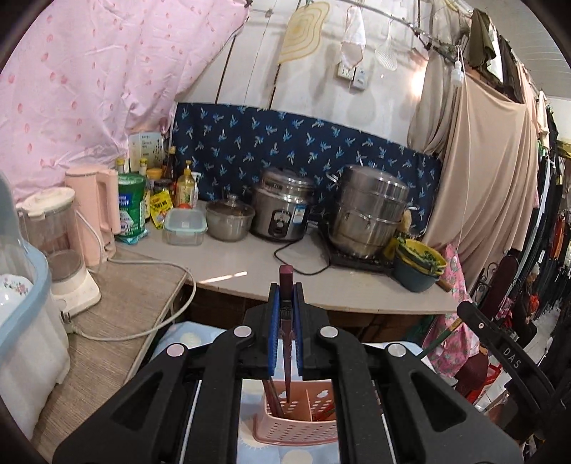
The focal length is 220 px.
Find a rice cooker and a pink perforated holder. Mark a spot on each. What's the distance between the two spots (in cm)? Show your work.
Rice cooker: at (282, 200), depth ≈ 79.2 cm
Pink perforated holder: at (310, 398), depth ≈ 26.0 cm
Gap in the image plane ≈ 36.9 cm
Depth gap = 79.2 - 26.0 = 53.2 cm
Straight-line distance = sqrt(gap in the image plane^2 + depth gap^2) = sqrt(36.9^2 + 53.2^2) = 64.7 cm
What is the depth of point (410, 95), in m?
0.97
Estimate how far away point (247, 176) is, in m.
1.05
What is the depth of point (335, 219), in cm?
83.1
